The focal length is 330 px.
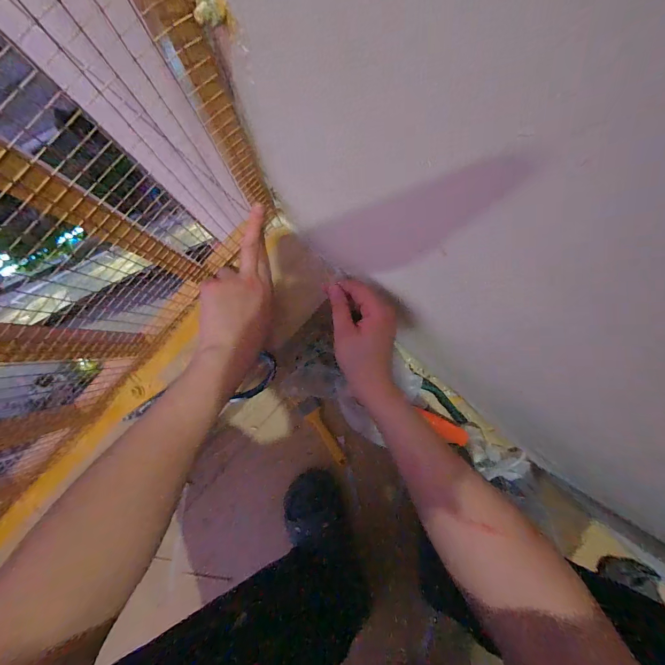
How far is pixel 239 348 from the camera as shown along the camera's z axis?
36.1cm

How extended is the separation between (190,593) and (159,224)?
25.89 inches

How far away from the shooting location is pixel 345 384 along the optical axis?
0.631 meters

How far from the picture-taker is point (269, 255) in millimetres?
469

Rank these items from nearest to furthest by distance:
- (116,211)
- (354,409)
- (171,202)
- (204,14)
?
(204,14)
(116,211)
(171,202)
(354,409)

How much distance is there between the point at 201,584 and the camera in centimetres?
62.2

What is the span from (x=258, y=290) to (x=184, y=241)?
0.094 meters

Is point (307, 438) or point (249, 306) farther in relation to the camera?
point (307, 438)

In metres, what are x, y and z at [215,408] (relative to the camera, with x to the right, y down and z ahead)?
(-0.115, 0.075, 0.331)

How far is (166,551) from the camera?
1.973 ft

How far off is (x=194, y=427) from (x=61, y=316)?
0.472 feet

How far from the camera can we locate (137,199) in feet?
0.838

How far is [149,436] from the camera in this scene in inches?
11.46

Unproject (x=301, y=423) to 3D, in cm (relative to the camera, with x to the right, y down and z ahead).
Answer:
(-5.9, 17.3, 63.6)

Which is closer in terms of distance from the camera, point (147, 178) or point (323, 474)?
point (147, 178)

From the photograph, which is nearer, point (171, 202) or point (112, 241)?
point (112, 241)

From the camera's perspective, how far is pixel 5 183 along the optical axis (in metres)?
0.173

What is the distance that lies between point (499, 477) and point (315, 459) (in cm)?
33.7

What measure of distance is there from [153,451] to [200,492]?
41.0cm

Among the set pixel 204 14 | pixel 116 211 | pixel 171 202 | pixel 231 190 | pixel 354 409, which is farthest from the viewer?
pixel 354 409

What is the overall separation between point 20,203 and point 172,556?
649 mm

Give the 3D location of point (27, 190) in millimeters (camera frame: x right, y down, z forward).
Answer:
(-168, -78, 184)

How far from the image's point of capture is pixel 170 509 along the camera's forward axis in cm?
28.5
